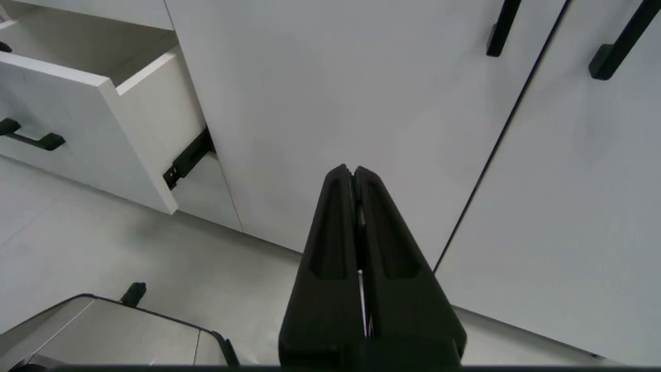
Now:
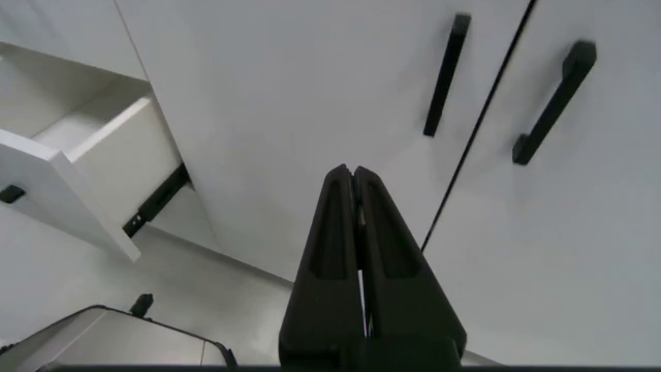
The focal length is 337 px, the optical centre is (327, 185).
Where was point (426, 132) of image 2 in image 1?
[489, 52]
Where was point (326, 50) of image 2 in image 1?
out of view
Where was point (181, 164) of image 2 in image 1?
[204, 129]
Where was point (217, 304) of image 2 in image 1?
[237, 287]
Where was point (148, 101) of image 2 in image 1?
[173, 56]
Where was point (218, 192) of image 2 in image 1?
[243, 160]
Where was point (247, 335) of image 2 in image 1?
[270, 318]
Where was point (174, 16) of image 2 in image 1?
out of view
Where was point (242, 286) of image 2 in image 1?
[262, 269]
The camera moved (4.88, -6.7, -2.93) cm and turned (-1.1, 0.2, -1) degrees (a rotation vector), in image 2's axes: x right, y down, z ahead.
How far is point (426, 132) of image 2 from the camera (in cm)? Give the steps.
Same point in image 1: (489, 52)
Lens distortion: small
With the camera's turn undone = (489, 52) rotated by (1.1, -0.2, 1) degrees = (491, 48)
Shift in y = 48 - 132 = -84 px
Pixels from centre = 48 - 185 = -137 px
Depth = (focal length × move down - pixels from centre × move ahead) / shift = (337 × (-6.7) - (-137) × (-2.93)) / (-84) = (-2257.9 - 401.41) / (-84) = -2659.31 / (-84) = 31.7 cm
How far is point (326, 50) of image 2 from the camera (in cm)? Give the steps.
Same point in image 1: out of view, so can't triangulate
Depth ≈ 31.6 cm
